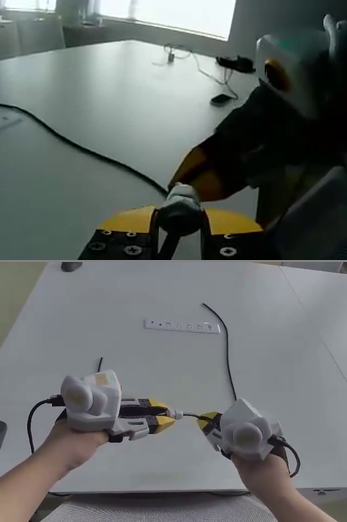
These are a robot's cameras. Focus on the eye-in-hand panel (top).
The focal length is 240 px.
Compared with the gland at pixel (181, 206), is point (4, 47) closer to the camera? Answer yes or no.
no
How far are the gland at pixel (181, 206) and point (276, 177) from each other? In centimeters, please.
It's about 11.3 centimeters.
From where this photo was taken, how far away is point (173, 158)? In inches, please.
Close to 20.6 inches.
